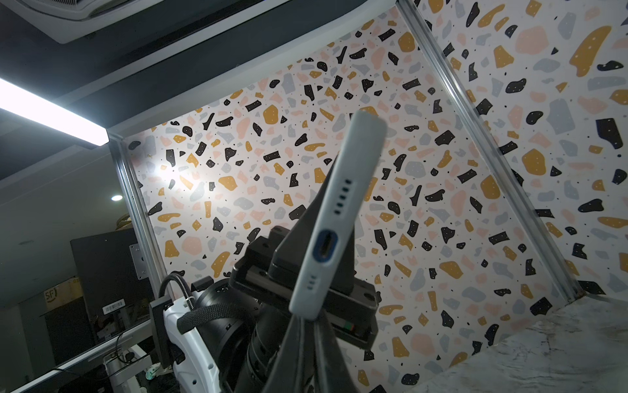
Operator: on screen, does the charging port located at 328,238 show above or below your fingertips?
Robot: Above
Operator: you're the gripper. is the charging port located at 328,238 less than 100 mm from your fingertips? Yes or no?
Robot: Yes
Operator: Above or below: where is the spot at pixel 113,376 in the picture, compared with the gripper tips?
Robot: Below
